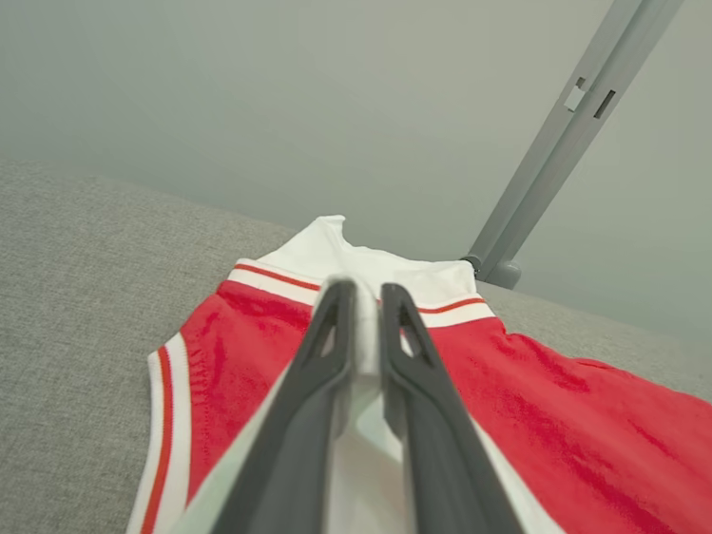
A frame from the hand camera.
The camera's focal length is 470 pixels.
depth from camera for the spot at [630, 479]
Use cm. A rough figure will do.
Around 21 cm.
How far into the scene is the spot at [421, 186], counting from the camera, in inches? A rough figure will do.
Depth: 24 in.
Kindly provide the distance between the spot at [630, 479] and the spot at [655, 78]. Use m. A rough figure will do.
About 0.52 m.
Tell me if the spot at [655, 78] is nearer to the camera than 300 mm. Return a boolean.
false
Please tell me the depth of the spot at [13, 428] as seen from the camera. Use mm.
Somewhere near 153 mm.
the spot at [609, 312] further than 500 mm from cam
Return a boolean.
true
